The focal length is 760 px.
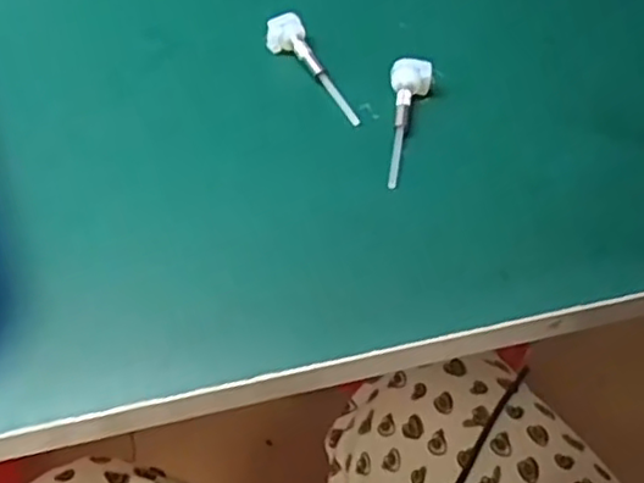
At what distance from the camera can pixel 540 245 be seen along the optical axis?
0.320 metres

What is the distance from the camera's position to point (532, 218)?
1.073ft

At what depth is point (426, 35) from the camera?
384 millimetres

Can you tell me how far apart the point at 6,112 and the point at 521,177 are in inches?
9.07

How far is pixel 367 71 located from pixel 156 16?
0.112 meters

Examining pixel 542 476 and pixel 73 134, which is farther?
pixel 542 476

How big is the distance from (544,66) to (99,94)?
0.698 feet

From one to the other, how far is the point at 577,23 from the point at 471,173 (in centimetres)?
11.8

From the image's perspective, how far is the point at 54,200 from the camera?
0.314 m

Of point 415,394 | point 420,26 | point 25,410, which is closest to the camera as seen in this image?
point 25,410

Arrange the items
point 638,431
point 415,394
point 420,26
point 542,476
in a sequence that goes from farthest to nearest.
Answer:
point 638,431, point 415,394, point 542,476, point 420,26

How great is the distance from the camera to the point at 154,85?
14.06 inches

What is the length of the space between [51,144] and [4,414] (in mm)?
125

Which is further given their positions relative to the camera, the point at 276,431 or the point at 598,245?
the point at 276,431

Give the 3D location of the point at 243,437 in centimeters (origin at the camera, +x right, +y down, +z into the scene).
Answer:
(-10.4, 25.9, 98.6)

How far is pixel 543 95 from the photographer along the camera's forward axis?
1.199ft

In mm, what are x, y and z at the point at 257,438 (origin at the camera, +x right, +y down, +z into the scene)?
(-85, 261, 988)

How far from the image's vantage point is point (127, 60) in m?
0.366

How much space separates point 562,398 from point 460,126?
792 millimetres

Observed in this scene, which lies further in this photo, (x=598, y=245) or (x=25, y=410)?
(x=598, y=245)

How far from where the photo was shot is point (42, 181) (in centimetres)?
31.9

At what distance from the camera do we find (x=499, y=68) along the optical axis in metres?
0.372

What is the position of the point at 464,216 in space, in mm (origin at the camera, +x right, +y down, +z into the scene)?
(61, -11, 323)
